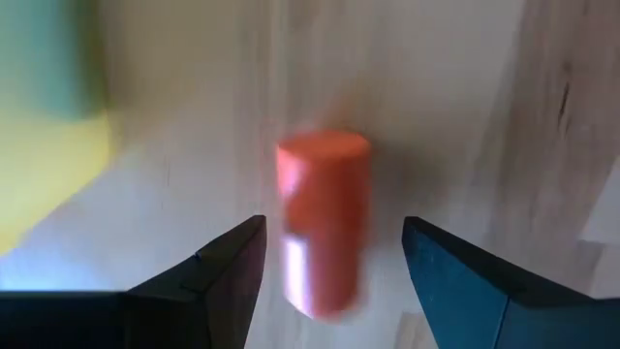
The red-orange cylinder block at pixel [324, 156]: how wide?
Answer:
For the red-orange cylinder block at pixel [324, 156], the width is 2.7 cm.
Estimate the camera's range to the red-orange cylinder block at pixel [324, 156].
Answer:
The depth of the red-orange cylinder block at pixel [324, 156] is 9.1 cm.
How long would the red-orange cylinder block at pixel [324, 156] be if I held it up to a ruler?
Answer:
The estimated length of the red-orange cylinder block at pixel [324, 156] is 6.3 cm.
